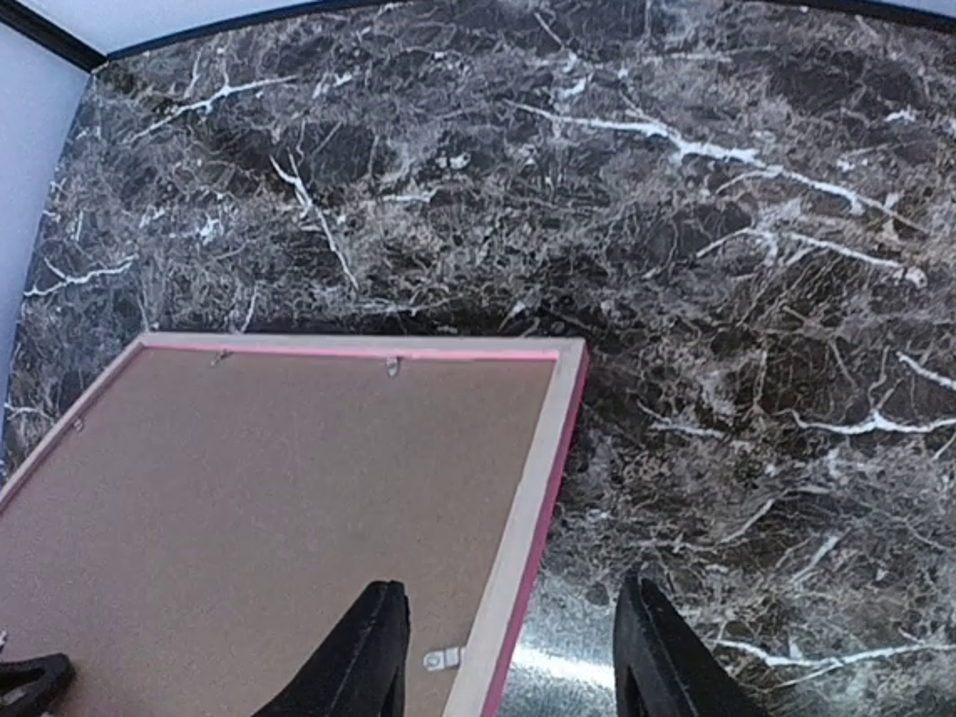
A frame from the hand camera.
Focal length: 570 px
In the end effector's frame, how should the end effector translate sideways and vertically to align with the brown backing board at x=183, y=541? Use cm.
18.1cm to the left, 14.1cm down
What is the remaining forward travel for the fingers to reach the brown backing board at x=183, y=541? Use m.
Approx. 0.124m
